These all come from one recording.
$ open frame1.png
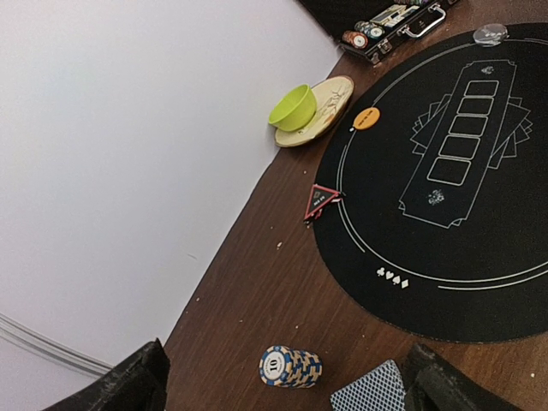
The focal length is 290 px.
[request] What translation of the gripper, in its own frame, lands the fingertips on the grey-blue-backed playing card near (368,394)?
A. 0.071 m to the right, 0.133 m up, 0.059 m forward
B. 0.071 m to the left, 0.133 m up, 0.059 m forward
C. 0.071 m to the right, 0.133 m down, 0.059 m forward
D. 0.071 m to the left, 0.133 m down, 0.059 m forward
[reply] C
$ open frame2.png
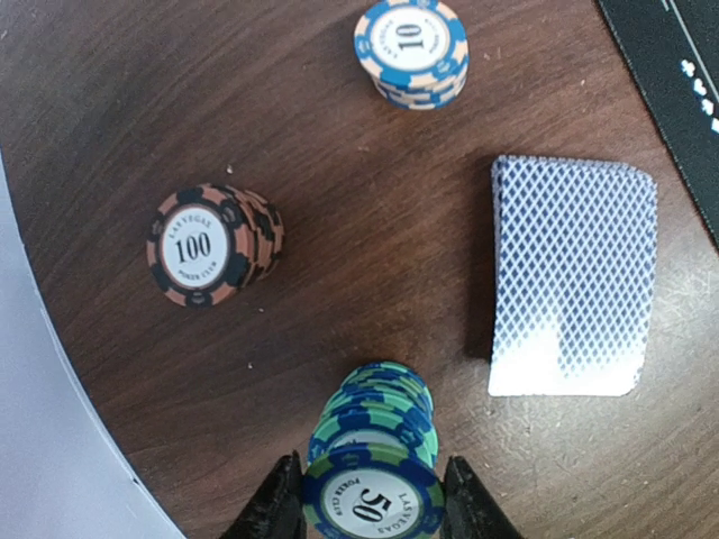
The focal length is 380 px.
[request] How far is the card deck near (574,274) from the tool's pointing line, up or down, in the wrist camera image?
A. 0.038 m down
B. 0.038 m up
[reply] B
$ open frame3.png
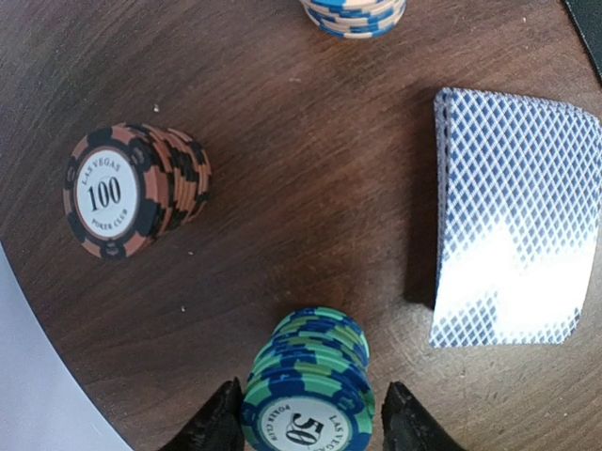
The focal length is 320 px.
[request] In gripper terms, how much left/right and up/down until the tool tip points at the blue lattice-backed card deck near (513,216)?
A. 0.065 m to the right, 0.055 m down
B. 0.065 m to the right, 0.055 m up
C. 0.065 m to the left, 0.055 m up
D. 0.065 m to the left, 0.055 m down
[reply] B
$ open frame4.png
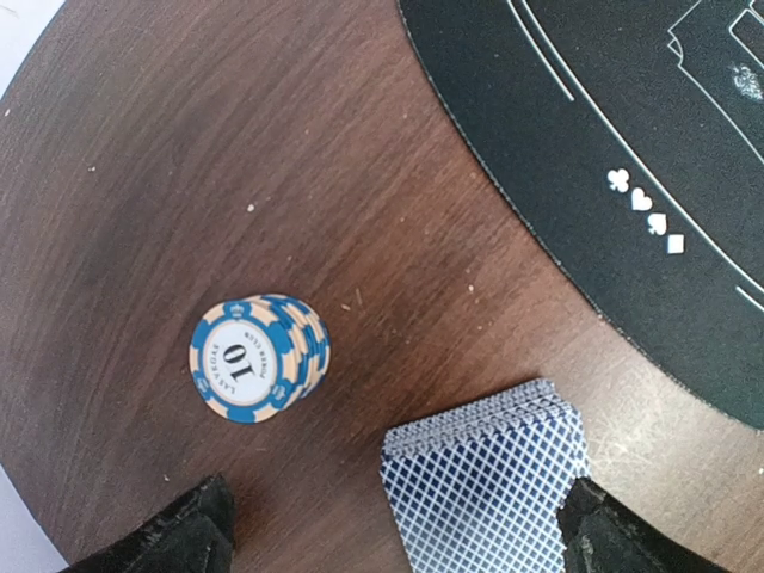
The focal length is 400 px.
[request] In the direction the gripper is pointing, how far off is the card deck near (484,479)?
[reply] 0.020 m
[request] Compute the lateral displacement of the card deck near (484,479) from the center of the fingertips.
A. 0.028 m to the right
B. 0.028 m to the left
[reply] A
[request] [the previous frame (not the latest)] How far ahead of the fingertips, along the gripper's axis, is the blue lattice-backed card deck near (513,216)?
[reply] 0.021 m
